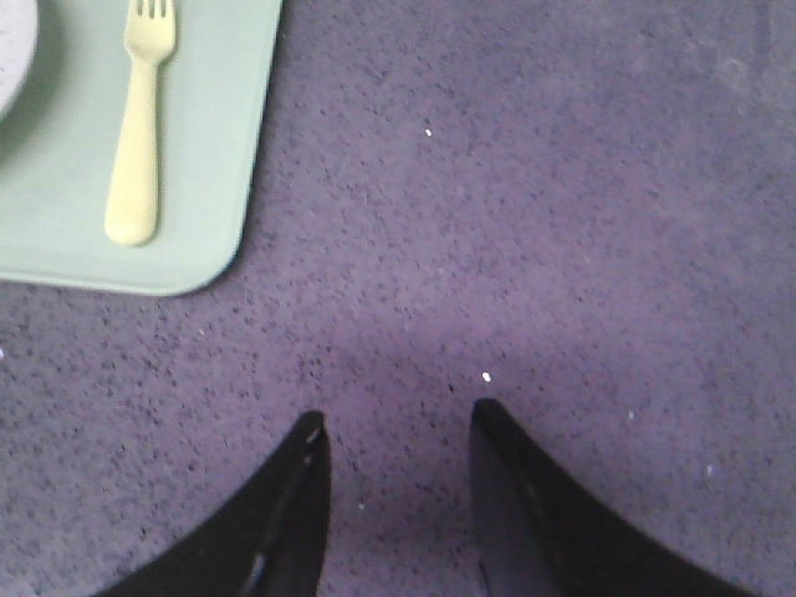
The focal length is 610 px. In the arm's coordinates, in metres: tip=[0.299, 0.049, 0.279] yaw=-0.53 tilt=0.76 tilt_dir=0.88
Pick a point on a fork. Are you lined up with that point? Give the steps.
Fork: at (151, 34)
Spot straight below the gripper: (354, 499)
Offset right in the image ≈ -0.113 m
Offset up in the image ≈ 0.239 m
Image right, in the arm's axes = (cos(yaw), sin(yaw)) = (cos(-0.53), sin(-0.53)) = (0.863, -0.506)
Image up, in the arm's axes = (-sin(yaw), cos(yaw)) = (0.506, 0.863)
Move = offset right × image right + offset up × image up = -0.113 × (0.863, -0.506) + 0.239 × (0.506, 0.863) = (0.023, 0.263) m
Goal = tip + move = (0.299, 0.049) + (0.023, 0.263) = (0.322, 0.312) m
Distance to move = √(0.023² + 0.263²) = 0.264 m
Lined up (within 0.02 m)? 0.264 ≥ 0.02, so no
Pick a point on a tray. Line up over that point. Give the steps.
Tray: at (59, 131)
Spot straight below the gripper: (354, 499)
Offset right in the image ≈ -0.149 m
Offset up in the image ≈ 0.173 m
Image right, in the arm's axes = (cos(yaw), sin(yaw)) = (cos(-0.53), sin(-0.53)) = (0.863, -0.506)
Image up, in the arm's axes = (-sin(yaw), cos(yaw)) = (0.506, 0.863)
Move = offset right × image right + offset up × image up = -0.149 × (0.863, -0.506) + 0.173 × (0.506, 0.863) = (-0.041, 0.225) m
Goal = tip + move = (0.299, 0.049) + (-0.041, 0.225) = (0.258, 0.274) m
Distance to move = √((-0.041)² + 0.225²) = 0.229 m
Lined up to begin with (within 0.02 m)? 0.229 ≥ 0.02, so no
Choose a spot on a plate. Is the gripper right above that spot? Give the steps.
Plate: at (20, 56)
Spot straight below the gripper: (354, 499)
Offset right in the image ≈ -0.164 m
Offset up in the image ≈ 0.201 m
Image right, in the arm's axes = (cos(yaw), sin(yaw)) = (cos(-0.53), sin(-0.53)) = (0.863, -0.506)
Image up, in the arm's axes = (-sin(yaw), cos(yaw)) = (0.506, 0.863)
Move = offset right × image right + offset up × image up = -0.164 × (0.863, -0.506) + 0.201 × (0.506, 0.863) = (-0.040, 0.256) m
Goal = tip + move = (0.299, 0.049) + (-0.040, 0.256) = (0.259, 0.305) m
Distance to move = √((-0.040)² + 0.256²) = 0.259 m
Lined up (within 0.02 m)? 0.259 ≥ 0.02, so no
